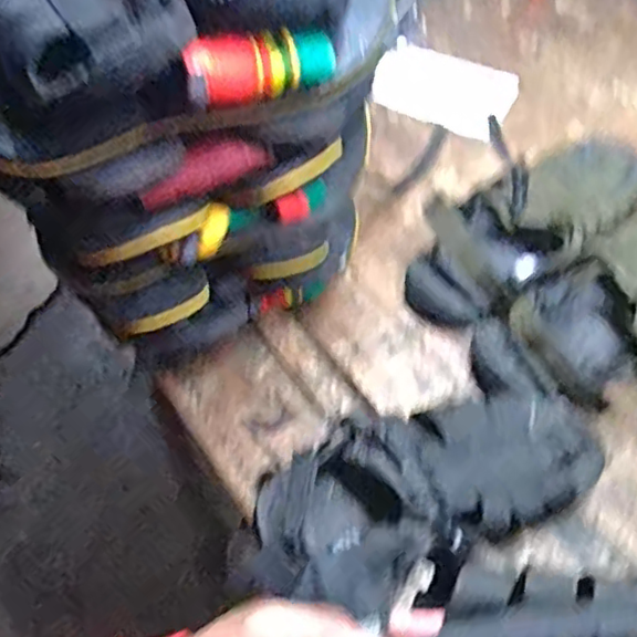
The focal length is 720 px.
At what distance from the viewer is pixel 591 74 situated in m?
0.875

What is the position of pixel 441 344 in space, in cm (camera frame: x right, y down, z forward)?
(11.2, 2.4, 65.2)

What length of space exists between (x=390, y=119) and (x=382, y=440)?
45.5 centimetres

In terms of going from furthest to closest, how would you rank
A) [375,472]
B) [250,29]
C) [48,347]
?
[48,347], [375,472], [250,29]

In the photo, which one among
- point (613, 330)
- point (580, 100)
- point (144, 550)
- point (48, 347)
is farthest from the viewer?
point (48, 347)

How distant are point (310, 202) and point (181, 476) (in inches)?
34.95

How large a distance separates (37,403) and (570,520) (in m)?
1.095

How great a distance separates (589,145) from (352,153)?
1.075ft

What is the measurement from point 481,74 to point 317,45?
48.1cm

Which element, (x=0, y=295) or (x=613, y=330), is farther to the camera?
(x=0, y=295)

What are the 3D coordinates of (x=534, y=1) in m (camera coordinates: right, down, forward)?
(0.281, -0.409, 0.962)

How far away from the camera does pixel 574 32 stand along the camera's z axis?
930 mm

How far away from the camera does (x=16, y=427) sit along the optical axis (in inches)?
52.73

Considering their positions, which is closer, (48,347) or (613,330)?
(613,330)

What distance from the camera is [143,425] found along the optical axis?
1361 millimetres

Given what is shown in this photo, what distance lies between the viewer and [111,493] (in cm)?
131.2

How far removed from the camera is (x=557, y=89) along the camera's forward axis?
2.812 feet

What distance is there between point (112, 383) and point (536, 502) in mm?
1036

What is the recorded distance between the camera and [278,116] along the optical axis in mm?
470

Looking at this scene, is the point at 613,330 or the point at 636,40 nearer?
the point at 613,330

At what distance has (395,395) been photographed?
2.048 ft

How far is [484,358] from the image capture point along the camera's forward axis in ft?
2.042

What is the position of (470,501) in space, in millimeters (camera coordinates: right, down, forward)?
(108, 130, 500)
